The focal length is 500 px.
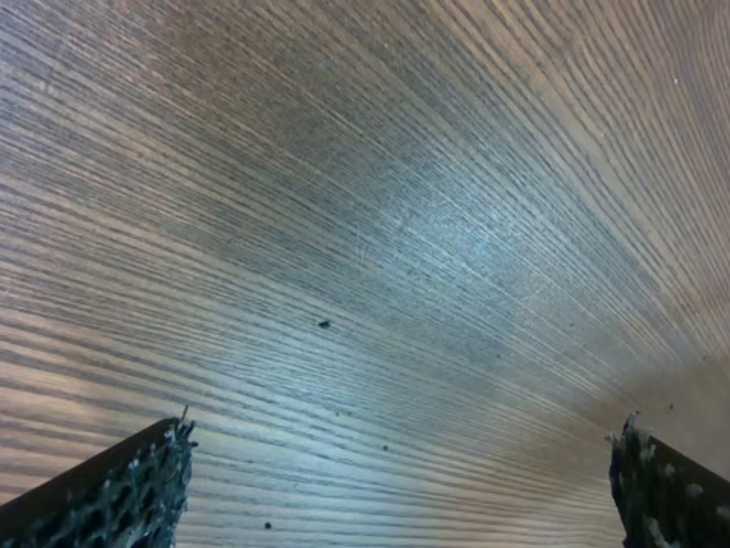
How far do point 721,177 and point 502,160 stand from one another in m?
0.124

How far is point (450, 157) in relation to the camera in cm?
14.7

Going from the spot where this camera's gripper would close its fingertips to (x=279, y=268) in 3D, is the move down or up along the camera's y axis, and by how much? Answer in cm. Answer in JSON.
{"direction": "up", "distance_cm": 3.6}

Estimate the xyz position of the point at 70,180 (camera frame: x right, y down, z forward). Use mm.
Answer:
(-64, -21, 114)

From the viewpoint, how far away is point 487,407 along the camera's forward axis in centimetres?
23.1

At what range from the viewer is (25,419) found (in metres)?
0.143

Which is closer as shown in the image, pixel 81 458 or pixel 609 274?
pixel 81 458

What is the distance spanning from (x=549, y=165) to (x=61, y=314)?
15.0 centimetres

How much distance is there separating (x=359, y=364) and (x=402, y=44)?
0.355 feet

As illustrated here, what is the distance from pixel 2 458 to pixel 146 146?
102 millimetres

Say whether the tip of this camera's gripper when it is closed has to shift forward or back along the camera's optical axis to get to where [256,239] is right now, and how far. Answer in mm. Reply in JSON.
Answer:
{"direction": "forward", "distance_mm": 43}

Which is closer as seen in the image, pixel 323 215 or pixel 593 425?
pixel 323 215

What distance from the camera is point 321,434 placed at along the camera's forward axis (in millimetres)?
195

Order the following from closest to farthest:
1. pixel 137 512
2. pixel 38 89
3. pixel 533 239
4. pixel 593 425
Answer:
pixel 137 512 < pixel 38 89 < pixel 533 239 < pixel 593 425

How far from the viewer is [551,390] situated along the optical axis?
0.246 metres

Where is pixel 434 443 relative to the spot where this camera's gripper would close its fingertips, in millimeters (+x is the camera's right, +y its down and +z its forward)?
(25, 46, 136)

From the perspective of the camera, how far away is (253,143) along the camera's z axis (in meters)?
0.124

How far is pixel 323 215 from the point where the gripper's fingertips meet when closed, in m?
0.071

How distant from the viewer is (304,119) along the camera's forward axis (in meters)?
0.125

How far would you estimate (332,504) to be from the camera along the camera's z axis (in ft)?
0.742

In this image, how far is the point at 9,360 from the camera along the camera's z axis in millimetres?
132

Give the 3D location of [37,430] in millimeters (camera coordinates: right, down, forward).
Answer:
(-92, 44, 147)

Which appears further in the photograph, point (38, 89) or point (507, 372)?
point (507, 372)

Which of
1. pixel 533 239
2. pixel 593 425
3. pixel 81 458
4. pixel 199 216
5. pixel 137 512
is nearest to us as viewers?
pixel 137 512

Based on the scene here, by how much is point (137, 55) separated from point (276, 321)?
0.081m

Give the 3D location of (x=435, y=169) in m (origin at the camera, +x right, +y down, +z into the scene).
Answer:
(0.021, -0.031, 0.147)

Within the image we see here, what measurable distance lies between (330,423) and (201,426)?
0.048m
